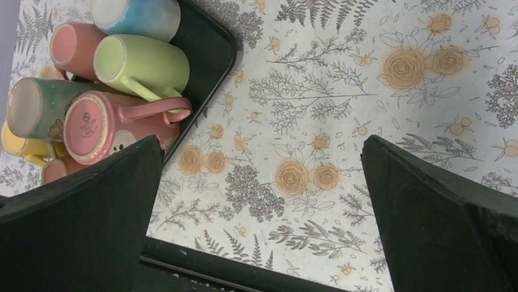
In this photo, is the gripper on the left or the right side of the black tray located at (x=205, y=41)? Right.
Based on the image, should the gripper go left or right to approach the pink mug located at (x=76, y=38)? Left.
